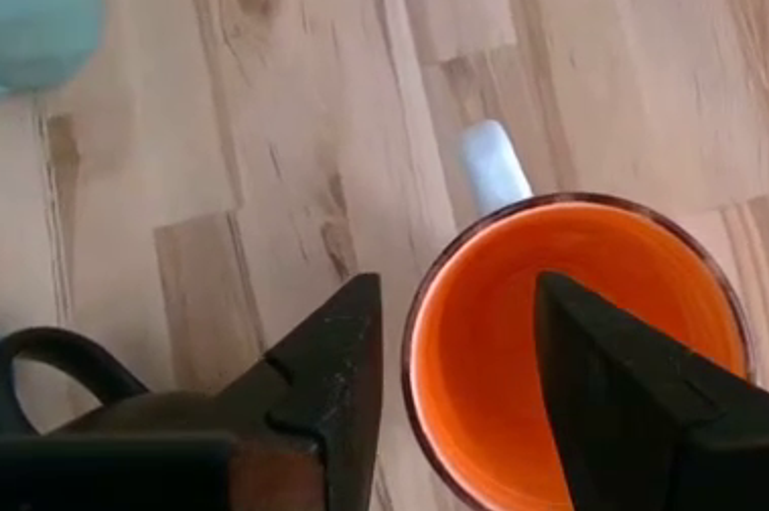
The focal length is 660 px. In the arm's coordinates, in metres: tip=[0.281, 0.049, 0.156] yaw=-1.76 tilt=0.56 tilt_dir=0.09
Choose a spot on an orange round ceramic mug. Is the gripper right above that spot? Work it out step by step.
Orange round ceramic mug: pixel (585, 236)
Going straight down, the gripper lands at: (488, 304)
Gap right in the picture ≈ 0.028 m
Gap up in the picture ≈ 0.020 m
Picture right, in the arm's axes = (cos(yaw), sin(yaw)) = (cos(-1.76), sin(-1.76)) = (-0.188, -0.982)
Picture up, in the arm's axes = (-sin(yaw), cos(yaw)) = (0.982, -0.188)
Move = gap right · picture right + gap up · picture up = 0.028 · (-0.188, -0.982) + 0.020 · (0.982, -0.188) = (0.014, -0.031) m
Target = tip + move = (0.281, 0.049) + (0.014, -0.031) = (0.295, 0.018) m
Distance to move = √(0.014² + (-0.031)²) = 0.034 m
Lined up (within 0.02 m)? 0.034 ≥ 0.02, so no
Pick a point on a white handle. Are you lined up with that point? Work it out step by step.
White handle: pixel (500, 185)
Going straight down, the gripper lands at: (488, 304)
Gap right in the picture ≈ 0.005 m
Gap up in the picture ≈ 0.033 m
Picture right, in the arm's axes = (cos(yaw), sin(yaw)) = (cos(-1.76), sin(-1.76)) = (-0.188, -0.982)
Picture up, in the arm's axes = (-sin(yaw), cos(yaw)) = (0.982, -0.188)
Move = gap right · picture right + gap up · picture up = 0.005 · (-0.188, -0.982) + 0.033 · (0.982, -0.188) = (0.031, -0.011) m
Target = tip + move = (0.281, 0.049) + (0.031, -0.011) = (0.312, 0.038) m
Distance to move = √(0.031² + (-0.011)²) = 0.033 m
Lined up (within 0.02 m)? 0.033 ≥ 0.02, so no
